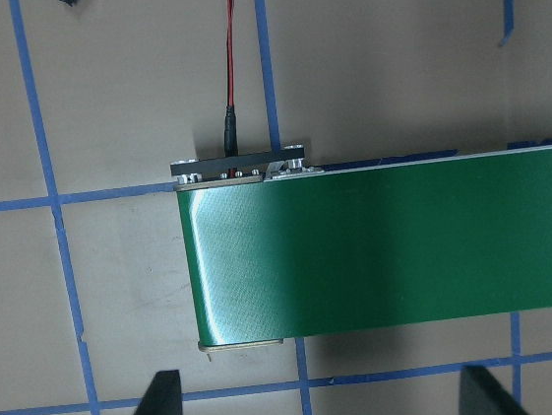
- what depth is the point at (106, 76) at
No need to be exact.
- 18 inches
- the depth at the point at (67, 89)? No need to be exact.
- 18 inches
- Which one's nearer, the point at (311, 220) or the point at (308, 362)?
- The point at (311, 220)
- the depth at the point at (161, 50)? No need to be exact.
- 18 inches
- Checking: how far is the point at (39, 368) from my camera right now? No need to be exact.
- 20 inches
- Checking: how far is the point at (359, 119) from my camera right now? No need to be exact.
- 18 inches
